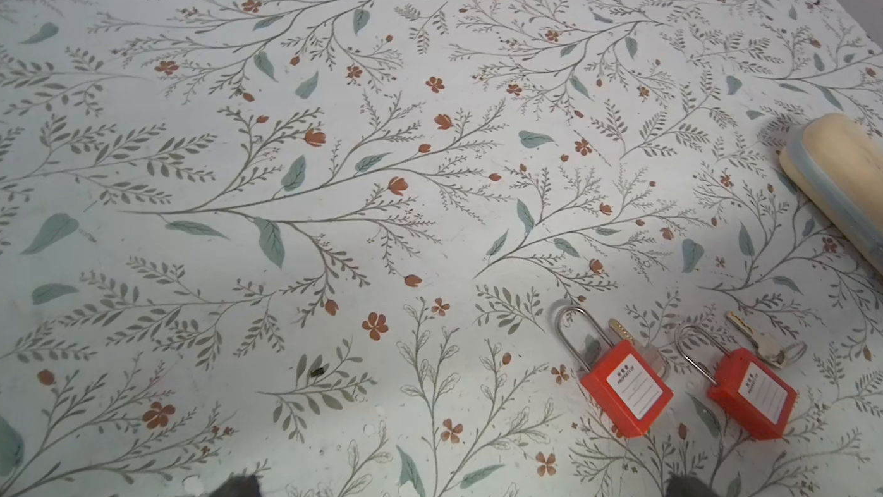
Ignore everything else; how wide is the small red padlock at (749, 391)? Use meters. 0.043 meters.
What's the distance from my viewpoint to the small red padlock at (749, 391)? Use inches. 11.5 inches.
